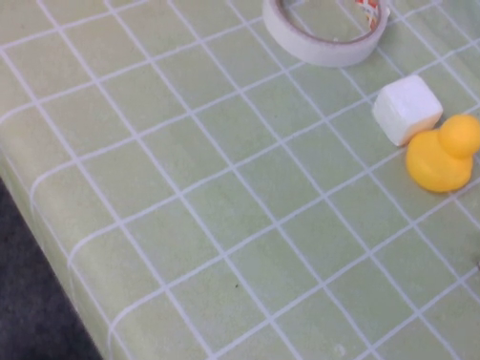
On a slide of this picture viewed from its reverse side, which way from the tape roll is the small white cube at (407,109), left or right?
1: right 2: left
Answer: 2
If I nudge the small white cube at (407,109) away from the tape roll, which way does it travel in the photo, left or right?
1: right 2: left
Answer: 1
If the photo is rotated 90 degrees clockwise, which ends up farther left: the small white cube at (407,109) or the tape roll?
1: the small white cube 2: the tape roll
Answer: 1
